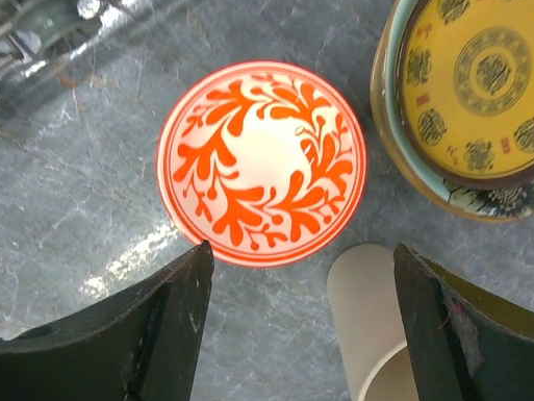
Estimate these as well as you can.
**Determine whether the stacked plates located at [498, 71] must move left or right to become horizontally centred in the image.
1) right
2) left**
2)

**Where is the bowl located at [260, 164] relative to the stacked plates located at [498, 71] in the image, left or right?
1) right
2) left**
2)

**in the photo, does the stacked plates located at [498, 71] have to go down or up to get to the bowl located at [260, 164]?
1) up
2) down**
2)

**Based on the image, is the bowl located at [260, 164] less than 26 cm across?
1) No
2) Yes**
2)

